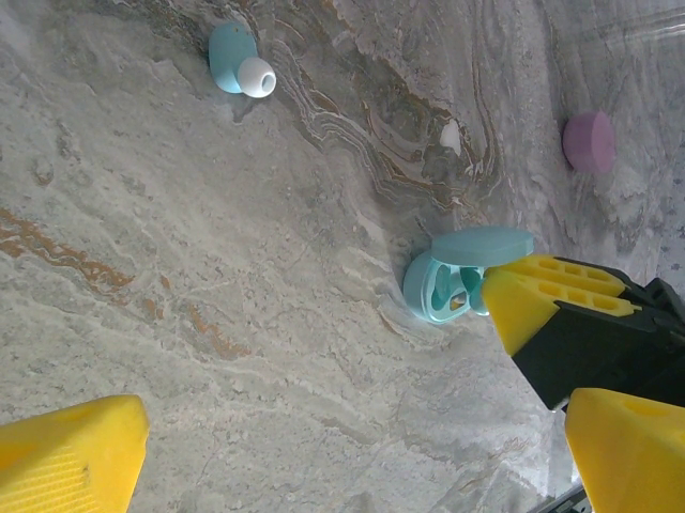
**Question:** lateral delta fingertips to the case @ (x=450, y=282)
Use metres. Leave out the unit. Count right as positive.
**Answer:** 0.051

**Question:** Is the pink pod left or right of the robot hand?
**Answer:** right

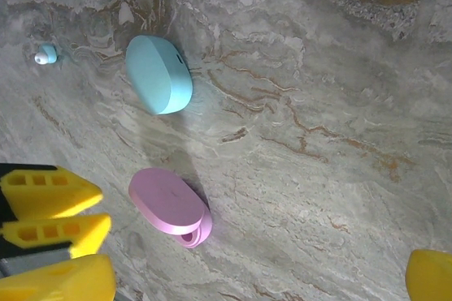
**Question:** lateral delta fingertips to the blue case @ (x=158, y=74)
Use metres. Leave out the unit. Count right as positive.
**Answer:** -0.068

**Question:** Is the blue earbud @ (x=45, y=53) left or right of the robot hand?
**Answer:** left

